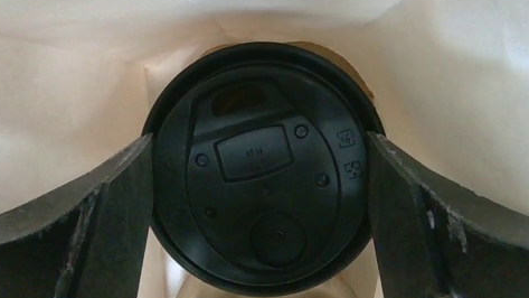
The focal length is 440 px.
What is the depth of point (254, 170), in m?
0.152
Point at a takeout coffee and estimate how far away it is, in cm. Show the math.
Location: (258, 164)
Edges: (244, 294), (272, 44)
Size in the image = √((272 − 244)² + (294 − 44)²) = 252 px
Physical size ≈ 8.7 cm
Distance from the camera = focal length × physical size / size in the image = 440 × 8.7 / 252 = 15.2 cm
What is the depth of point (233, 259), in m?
0.152
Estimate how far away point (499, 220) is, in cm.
7.9
